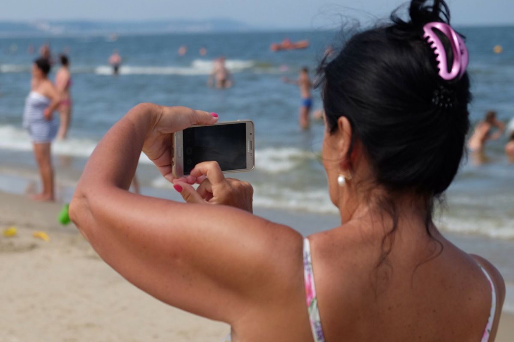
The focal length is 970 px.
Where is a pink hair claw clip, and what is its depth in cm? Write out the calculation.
Pixel: (442, 53)
Edge pixels: (433, 22), (461, 77)
Size in the image = √((461 − 433)² + (77 − 22)²) = 62 px
Physical size ≈ 8.6 cm
Depth = focal length × physical size ÷ size in the image = 970 × 8.6 ÷ 62 = 134.5 cm
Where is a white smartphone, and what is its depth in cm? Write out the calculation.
Pixel: (215, 147)
Edge pixels: (173, 151), (253, 142)
Size in the image = √((253 − 173)² + (151 − 142)²) = 81 px
Physical size ≈ 14.0 cm
Depth = focal length × physical size ÷ size in the image = 970 × 14.0 ÷ 81 = 167.7 cm
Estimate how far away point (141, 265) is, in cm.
135.1
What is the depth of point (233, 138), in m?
1.699
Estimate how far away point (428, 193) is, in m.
1.391
